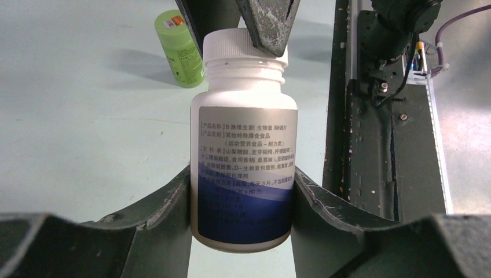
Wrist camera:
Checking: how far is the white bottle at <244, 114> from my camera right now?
9.9 cm
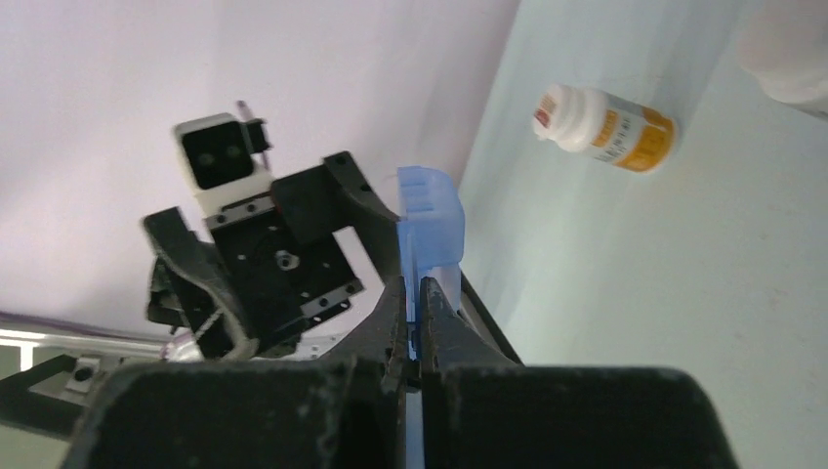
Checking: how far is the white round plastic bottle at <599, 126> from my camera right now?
30.3 cm
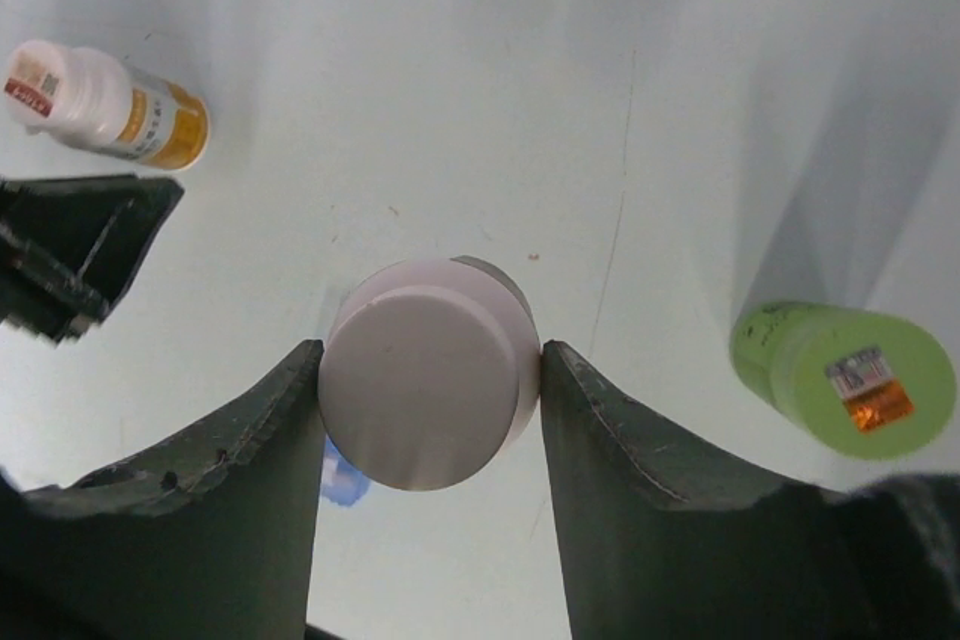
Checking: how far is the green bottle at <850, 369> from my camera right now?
21.1 cm
